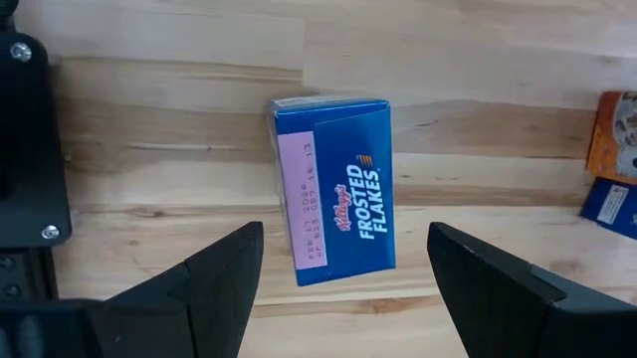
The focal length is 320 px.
> What is the depth gap between the gripper fingertips and the orange box near (611, 163), along the approach direction only? Measure in meters. Tell me briefly.
0.162 m or so.
> Estimate the sideways and vertical offset of the blue box near (330, 129) from the gripper's line of sight. Measure in meters. Tell me briefly.
Shift 0.006 m left and 0.033 m up.
> how far forward must the claw go to be level with the blue box near (330, 129)
Measure in meters. Tell me briefly.
Estimated 0.021 m.
> How far left or right of the fingertips is the orange box near (611, 163)? Measure in meters. Tell me briefly.
Maybe 0.234 m right.
